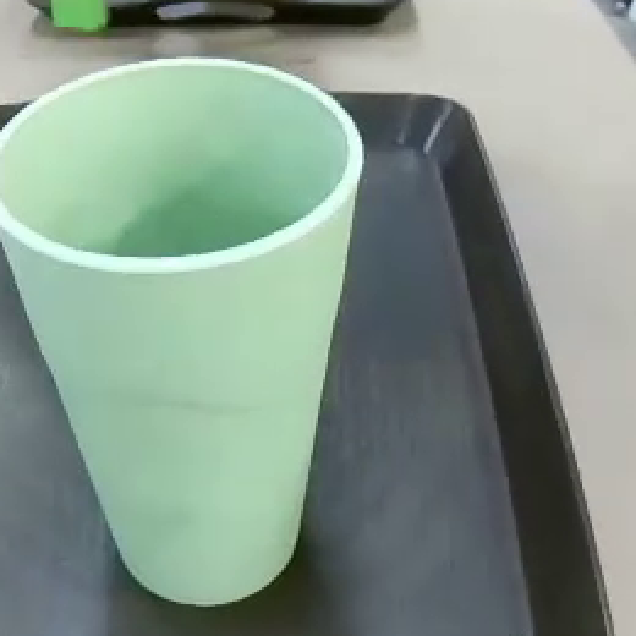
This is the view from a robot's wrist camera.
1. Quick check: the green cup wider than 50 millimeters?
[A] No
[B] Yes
B
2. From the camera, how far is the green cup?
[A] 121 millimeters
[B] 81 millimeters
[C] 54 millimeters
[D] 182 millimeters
D
